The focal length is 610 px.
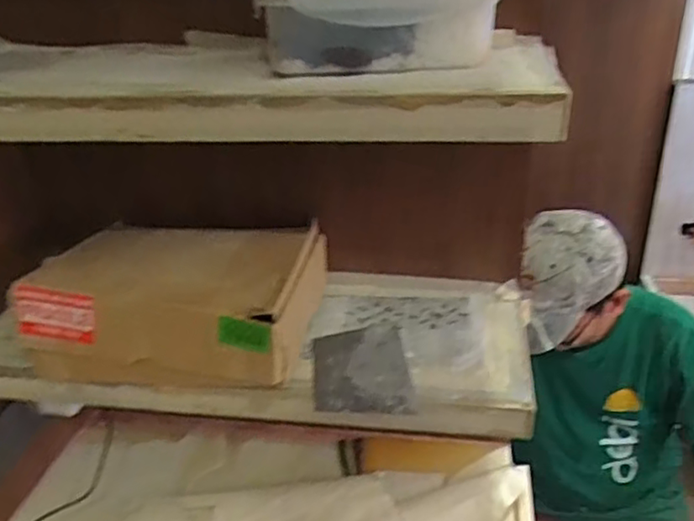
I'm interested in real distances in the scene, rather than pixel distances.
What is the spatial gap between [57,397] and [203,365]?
0.613 feet

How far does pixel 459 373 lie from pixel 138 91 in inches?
15.45

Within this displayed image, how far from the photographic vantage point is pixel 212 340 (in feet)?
1.891

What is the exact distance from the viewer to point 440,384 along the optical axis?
0.600 meters

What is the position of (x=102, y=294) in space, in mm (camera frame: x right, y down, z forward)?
(-228, 32, 580)

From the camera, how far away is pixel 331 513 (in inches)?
29.07

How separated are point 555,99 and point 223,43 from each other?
0.355 meters

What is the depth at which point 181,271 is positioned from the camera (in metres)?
0.607

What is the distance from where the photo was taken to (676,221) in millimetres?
1599

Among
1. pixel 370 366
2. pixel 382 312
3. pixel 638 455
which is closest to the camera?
pixel 370 366

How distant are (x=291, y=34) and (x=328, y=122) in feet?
0.260

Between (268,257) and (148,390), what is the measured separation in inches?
7.07

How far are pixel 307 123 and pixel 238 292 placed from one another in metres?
0.192

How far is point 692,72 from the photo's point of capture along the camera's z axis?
1.741m

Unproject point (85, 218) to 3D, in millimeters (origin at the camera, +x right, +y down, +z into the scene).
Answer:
(-322, -52, 764)

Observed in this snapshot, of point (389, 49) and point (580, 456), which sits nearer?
point (389, 49)

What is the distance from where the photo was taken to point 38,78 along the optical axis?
552 mm

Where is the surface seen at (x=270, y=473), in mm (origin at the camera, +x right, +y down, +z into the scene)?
(-100, 280, 815)

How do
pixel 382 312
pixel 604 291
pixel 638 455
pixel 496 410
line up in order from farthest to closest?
pixel 638 455 > pixel 604 291 > pixel 382 312 > pixel 496 410

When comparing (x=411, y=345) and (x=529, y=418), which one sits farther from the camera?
(x=411, y=345)

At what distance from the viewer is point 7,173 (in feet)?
2.382

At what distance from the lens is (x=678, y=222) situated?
63.07 inches

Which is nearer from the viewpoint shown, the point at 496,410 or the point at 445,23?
the point at 445,23
